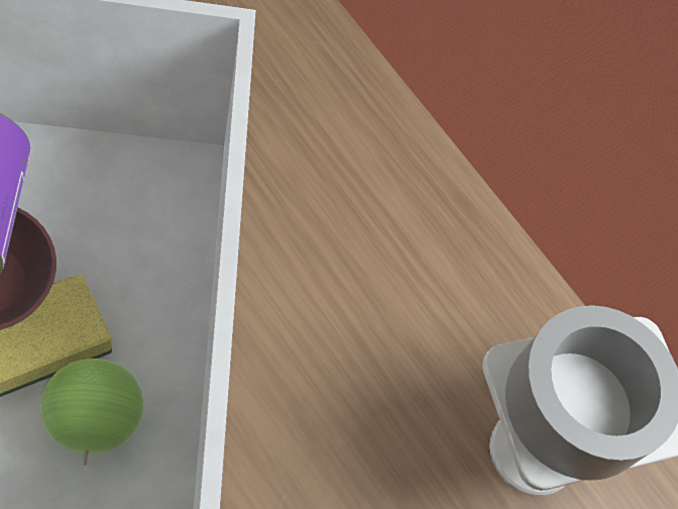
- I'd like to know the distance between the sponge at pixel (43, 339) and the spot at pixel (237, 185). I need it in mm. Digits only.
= 199
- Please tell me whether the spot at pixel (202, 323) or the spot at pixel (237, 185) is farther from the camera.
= spot at pixel (202, 323)
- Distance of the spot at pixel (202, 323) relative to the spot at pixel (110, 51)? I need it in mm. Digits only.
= 225
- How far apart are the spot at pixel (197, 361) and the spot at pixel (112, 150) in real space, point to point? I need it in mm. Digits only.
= 207
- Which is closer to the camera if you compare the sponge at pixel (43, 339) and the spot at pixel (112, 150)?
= sponge at pixel (43, 339)
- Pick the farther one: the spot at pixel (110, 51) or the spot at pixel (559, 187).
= spot at pixel (559, 187)
